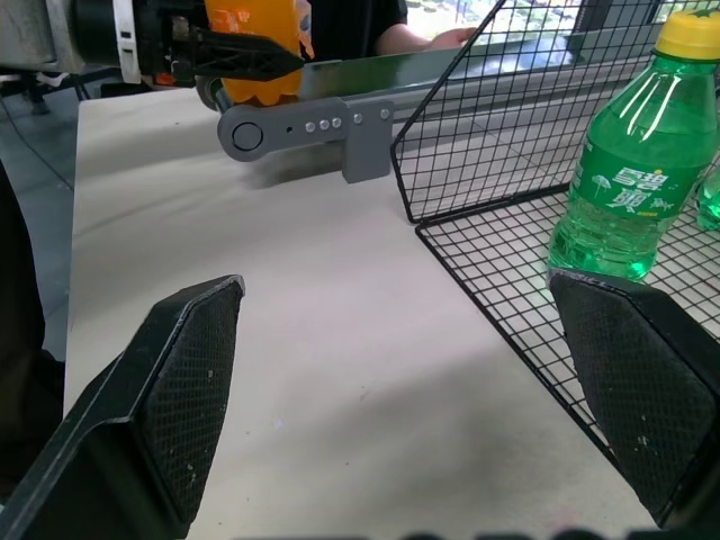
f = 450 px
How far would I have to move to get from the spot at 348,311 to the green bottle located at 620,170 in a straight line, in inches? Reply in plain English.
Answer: I get 6.6 in.
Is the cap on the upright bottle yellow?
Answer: Yes, the upright bottle has a yellow cap.
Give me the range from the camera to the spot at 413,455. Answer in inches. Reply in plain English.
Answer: Maybe 8.0 in.
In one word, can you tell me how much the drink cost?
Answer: Unknown
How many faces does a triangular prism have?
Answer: A triangular prism has five faces.
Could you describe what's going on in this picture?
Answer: Two black gripper fingers reach over a white tabletop, with a black wire mesh rack on the right holding a drink. Behind it are a grey mechanical part, a metal rail and another device with an orange piece. Part of a person's arm shows at the back.
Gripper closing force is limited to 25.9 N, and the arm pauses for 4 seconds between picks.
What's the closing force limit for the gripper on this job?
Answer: 25.9 N
